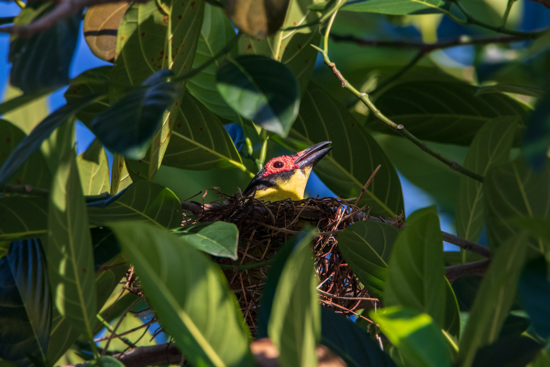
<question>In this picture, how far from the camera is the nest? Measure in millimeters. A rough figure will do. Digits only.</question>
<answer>405</answer>
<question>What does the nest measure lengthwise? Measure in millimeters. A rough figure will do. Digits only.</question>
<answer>132</answer>
